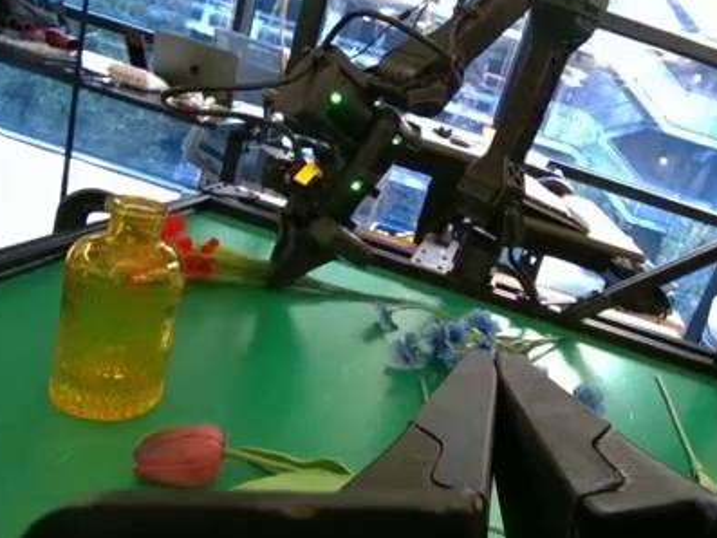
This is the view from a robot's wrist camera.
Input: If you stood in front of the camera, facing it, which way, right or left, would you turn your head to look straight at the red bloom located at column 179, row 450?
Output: Right.
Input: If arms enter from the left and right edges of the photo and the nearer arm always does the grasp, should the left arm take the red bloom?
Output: Yes.
